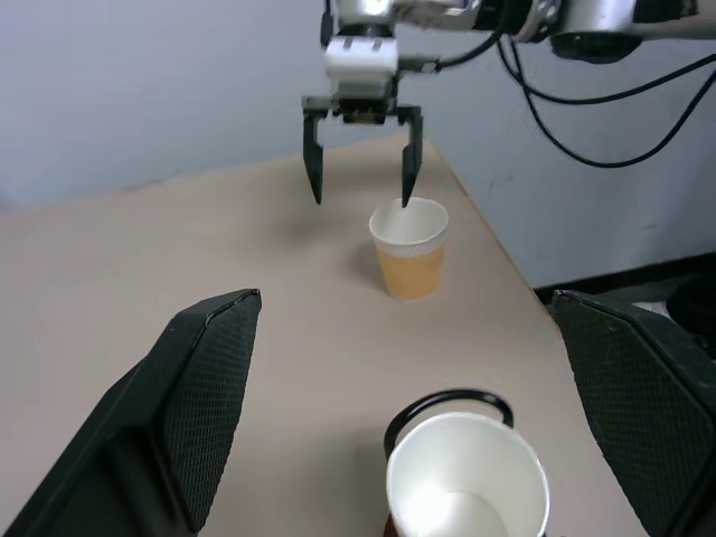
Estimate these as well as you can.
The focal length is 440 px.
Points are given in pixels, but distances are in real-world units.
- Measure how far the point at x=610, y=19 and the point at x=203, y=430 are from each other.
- Approximately 15.6 inches.
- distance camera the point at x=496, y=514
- Approximately 9.7 inches.
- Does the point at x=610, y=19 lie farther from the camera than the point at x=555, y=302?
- Yes.
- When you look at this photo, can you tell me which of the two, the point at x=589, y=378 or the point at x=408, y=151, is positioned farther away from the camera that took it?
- The point at x=408, y=151.
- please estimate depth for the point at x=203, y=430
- Approximately 2.8 inches.
